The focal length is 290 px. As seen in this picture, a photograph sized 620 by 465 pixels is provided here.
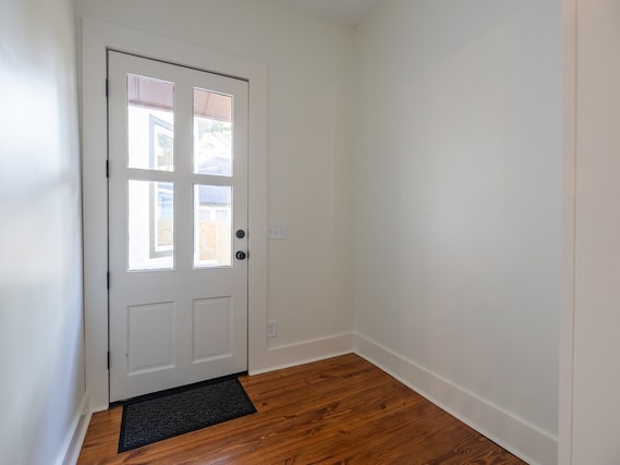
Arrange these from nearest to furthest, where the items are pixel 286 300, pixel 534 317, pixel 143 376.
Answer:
pixel 534 317 < pixel 143 376 < pixel 286 300

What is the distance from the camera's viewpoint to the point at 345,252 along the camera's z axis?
2.60m

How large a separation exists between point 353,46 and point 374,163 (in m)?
1.15

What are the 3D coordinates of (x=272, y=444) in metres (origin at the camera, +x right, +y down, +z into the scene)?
(-0.19, 1.09, 1.46)

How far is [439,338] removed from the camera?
6.19 ft

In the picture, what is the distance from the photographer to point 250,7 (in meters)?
2.10

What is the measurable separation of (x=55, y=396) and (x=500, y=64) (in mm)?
2609

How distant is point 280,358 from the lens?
2.27 meters

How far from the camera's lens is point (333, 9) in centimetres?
234

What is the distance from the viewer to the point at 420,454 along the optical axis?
1.44 metres

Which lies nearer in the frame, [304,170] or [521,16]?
[521,16]

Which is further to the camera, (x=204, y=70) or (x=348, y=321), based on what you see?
(x=348, y=321)

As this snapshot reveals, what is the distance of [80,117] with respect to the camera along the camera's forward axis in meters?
1.62

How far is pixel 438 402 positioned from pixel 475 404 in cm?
25

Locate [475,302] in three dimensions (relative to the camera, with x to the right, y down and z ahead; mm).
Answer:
(948, 401, 1689)

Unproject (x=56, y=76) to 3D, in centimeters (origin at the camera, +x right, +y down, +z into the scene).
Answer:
(-113, -69, 122)

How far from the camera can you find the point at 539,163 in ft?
4.64

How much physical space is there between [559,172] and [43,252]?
2.18 meters

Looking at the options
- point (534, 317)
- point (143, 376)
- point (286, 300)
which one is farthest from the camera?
point (286, 300)

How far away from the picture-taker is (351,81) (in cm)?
261

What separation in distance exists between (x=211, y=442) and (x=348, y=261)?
64.9 inches

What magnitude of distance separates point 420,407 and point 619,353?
1345 mm

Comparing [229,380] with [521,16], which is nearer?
[521,16]
